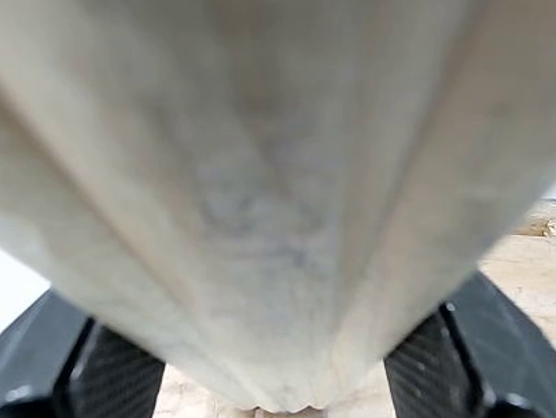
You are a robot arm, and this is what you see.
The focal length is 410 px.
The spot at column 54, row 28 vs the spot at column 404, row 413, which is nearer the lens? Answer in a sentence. Depth-wise, of the spot at column 54, row 28 and the spot at column 404, row 413, the nearer is the spot at column 54, row 28.
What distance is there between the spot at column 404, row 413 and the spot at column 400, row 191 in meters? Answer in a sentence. In the real scene, the spot at column 404, row 413 and the spot at column 400, row 191 are separated by 0.052 m, point to point.
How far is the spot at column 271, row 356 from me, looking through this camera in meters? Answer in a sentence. The z-distance from the camera to the spot at column 271, row 356 is 0.071 m.
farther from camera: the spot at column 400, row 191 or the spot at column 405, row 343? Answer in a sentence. Of the spot at column 400, row 191 and the spot at column 405, row 343, the more remote from the camera is the spot at column 405, row 343.
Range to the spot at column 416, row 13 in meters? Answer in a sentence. The depth of the spot at column 416, row 13 is 0.029 m.
